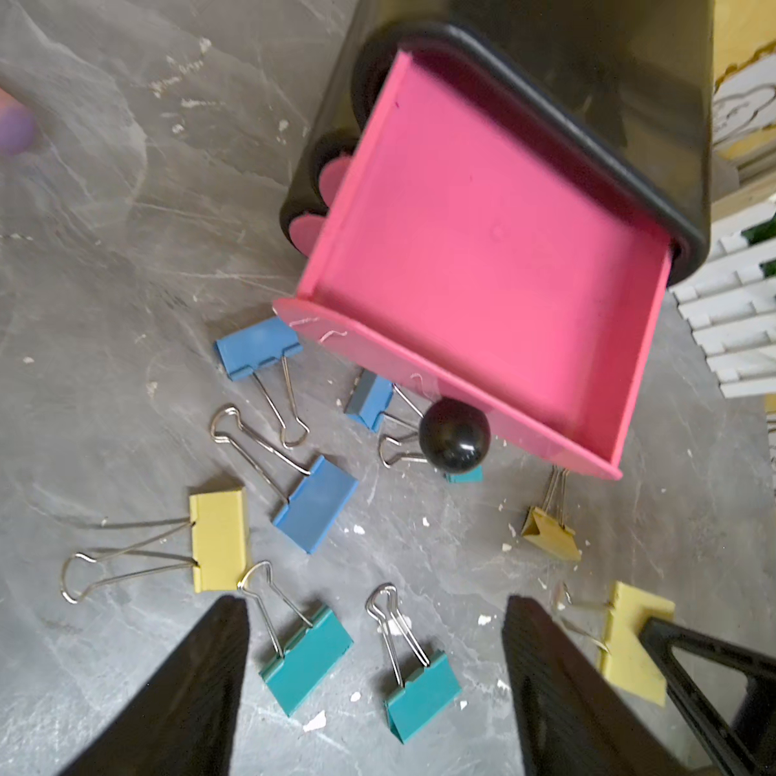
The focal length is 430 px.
Cropping away the upper part of the picture bit by bit, which of the black knob or the pale yellow binder clip at x=626, y=667 is the last to remain?
Answer: the pale yellow binder clip
Moving your eyes upward from the bottom of the picture, which do you hit first: the teal clip at x=303, y=661 or the black knob?
Answer: the teal clip
A person stands opposite the camera, facing it. Is 'reach right from the black knob' the right advice for getting the teal clip at x=303, y=661?
Answer: yes
